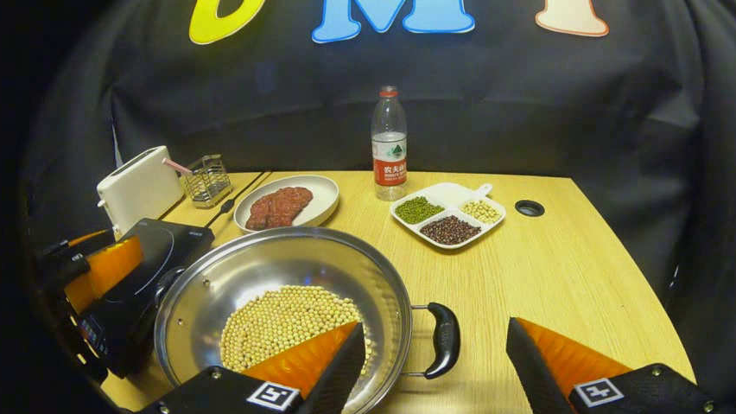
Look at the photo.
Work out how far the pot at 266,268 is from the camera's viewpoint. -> 33.2 cm.
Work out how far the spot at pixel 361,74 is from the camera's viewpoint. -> 54.5 cm.
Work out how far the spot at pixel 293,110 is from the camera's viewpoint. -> 62.5 cm.
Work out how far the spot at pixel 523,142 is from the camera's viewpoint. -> 51.4 cm.
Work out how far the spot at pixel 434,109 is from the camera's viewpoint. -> 54.3 cm.
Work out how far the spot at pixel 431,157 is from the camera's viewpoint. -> 60.3 cm.
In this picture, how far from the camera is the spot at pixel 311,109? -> Roughly 61.4 cm.
